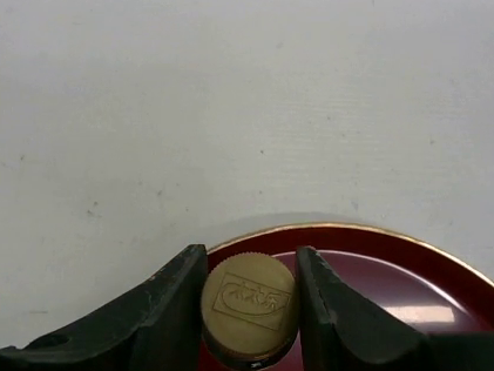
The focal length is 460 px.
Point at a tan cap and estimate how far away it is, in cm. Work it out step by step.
Position in the image: (248, 299)
Endpoints: (249, 254), (249, 357)
Span in pixels = 357 − 254 = 103 px
Actual span ≈ 2.8 cm
Depth = focal length × actual span ÷ span in pixels = 460 × 2.8 ÷ 103 = 12.5 cm
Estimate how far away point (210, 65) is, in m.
0.330
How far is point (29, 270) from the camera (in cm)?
27.0
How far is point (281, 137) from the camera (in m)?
0.316
